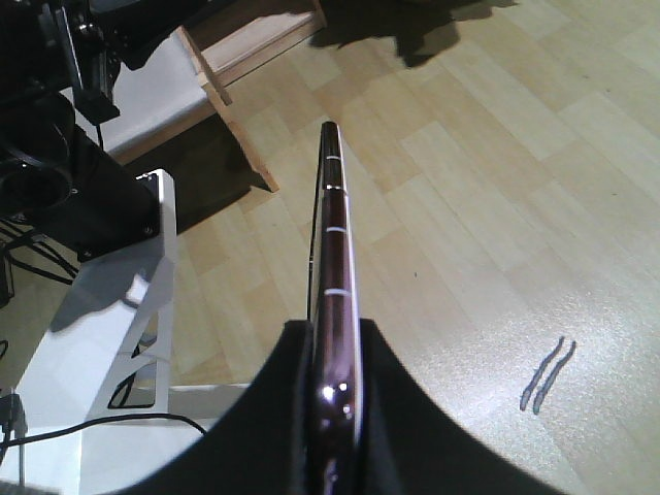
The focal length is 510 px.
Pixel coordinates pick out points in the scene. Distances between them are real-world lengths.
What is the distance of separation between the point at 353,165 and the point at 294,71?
481 mm

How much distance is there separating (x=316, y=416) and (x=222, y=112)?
118.4 cm

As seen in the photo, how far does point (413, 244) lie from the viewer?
1.271 metres

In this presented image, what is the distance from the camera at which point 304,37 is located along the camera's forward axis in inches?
68.69

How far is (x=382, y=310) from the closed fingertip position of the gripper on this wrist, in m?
1.105

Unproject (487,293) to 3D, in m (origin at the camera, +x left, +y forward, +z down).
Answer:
(-0.352, 1.160, 0.134)

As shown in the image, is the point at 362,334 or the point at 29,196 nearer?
the point at 362,334

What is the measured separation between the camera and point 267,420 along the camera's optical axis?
0.076 m

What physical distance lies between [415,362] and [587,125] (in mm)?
745

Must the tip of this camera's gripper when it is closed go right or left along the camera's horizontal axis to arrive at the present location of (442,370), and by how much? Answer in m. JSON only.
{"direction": "right", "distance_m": 0.239}

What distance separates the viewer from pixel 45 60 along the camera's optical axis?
32.1 centimetres

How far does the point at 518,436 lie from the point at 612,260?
0.437 m

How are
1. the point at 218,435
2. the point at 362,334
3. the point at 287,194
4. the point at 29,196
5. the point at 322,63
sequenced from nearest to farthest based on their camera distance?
1. the point at 218,435
2. the point at 362,334
3. the point at 29,196
4. the point at 287,194
5. the point at 322,63

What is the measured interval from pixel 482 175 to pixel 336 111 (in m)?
0.496

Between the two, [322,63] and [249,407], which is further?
[322,63]

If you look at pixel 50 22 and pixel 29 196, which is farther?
pixel 29 196

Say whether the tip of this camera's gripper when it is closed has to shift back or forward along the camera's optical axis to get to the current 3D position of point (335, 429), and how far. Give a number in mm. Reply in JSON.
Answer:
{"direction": "back", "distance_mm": 37}

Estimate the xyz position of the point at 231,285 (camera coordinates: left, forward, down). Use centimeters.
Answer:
(26.8, 136.8, 13.7)

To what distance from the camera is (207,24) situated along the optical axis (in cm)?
183.3

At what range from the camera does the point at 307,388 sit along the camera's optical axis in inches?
3.40

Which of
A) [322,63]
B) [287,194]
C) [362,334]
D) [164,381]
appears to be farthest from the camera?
[322,63]

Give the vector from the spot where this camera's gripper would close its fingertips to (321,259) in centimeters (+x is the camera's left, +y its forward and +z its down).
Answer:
(0.2, -0.2, -2.4)

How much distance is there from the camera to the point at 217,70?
1706 millimetres

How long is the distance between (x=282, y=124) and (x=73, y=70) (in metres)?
1.321

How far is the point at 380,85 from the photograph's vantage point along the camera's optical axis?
156.0 centimetres

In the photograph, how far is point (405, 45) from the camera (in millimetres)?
1605

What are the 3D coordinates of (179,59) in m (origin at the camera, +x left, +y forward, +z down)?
(0.362, 1.224, -0.419)
